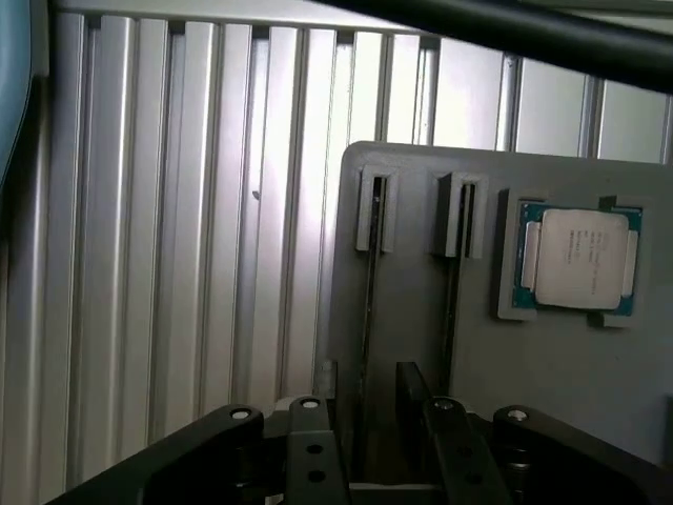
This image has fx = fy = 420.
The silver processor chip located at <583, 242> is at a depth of 17.6 centimeters.
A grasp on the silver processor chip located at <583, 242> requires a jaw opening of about 3.8 centimeters.
